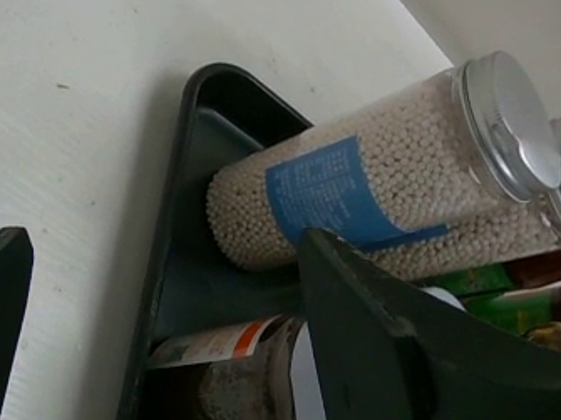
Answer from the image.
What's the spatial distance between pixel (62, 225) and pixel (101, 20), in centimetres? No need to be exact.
11 cm

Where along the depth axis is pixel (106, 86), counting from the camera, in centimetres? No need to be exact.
30 cm

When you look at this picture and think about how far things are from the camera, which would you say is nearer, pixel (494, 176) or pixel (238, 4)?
pixel (494, 176)

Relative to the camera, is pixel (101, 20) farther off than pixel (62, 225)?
yes

